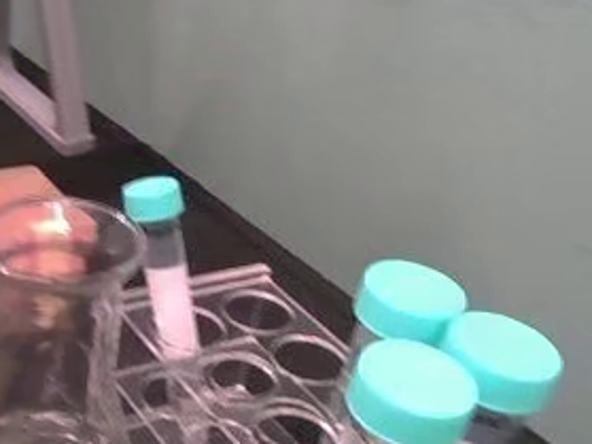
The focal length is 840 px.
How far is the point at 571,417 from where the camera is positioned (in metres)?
0.754

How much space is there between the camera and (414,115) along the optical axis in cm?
81.7

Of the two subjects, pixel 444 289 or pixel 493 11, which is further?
pixel 493 11

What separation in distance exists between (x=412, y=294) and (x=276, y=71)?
2.276 feet

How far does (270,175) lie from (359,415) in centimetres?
75.9

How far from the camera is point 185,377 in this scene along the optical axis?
312 mm

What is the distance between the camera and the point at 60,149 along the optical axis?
61.6 cm

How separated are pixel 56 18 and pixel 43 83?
0.162 meters

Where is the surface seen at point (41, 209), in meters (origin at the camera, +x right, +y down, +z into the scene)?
(-0.070, -0.004, 0.224)

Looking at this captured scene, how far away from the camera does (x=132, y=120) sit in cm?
118.6

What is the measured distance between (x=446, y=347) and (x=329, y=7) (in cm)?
66.0

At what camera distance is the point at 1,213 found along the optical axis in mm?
217

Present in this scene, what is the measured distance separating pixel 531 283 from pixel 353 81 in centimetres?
26.4

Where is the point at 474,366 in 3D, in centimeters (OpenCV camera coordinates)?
(5.1, 4.3, 25.4)

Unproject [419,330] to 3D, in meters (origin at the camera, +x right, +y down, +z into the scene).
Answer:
(0.038, 0.034, 0.272)

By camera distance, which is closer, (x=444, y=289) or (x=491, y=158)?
(x=444, y=289)

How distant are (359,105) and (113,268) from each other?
0.667m

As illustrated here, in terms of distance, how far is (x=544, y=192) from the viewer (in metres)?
0.734

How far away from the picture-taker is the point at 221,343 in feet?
1.079

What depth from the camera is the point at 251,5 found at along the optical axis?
0.959 meters
